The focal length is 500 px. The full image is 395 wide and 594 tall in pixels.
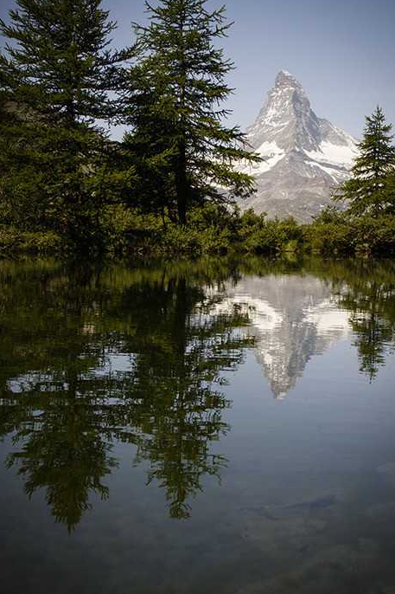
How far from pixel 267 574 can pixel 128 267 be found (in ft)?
65.9

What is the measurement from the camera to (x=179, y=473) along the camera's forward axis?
2726 millimetres

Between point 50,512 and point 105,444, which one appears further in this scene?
point 105,444

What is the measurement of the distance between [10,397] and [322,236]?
42231mm

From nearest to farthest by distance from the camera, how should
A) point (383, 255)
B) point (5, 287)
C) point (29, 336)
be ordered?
point (29, 336) < point (5, 287) < point (383, 255)

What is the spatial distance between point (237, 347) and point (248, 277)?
11860 millimetres

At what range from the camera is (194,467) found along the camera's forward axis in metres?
2.81

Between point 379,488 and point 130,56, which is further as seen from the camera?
point 130,56

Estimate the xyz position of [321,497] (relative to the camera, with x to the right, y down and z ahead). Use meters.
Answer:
(0.63, 1.01, 2.49)

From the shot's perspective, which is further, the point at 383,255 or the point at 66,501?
the point at 383,255

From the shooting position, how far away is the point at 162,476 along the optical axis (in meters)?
2.67

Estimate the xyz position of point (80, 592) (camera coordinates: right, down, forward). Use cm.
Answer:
(-42, 107, 181)

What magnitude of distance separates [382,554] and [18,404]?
2.81 m

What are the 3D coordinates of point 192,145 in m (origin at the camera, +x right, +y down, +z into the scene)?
(-0.30, -8.85, 29.69)

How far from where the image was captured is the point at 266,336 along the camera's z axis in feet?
22.4

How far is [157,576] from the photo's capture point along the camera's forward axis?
1870 mm

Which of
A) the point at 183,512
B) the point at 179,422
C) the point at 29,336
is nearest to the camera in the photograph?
the point at 183,512

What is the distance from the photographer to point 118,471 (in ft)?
8.99

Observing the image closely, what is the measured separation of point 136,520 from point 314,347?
4.45m

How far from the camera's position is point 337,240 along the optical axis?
4259 centimetres

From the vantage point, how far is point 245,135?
29805 millimetres

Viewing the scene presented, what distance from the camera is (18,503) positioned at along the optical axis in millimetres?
2418

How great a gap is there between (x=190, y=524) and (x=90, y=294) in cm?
907
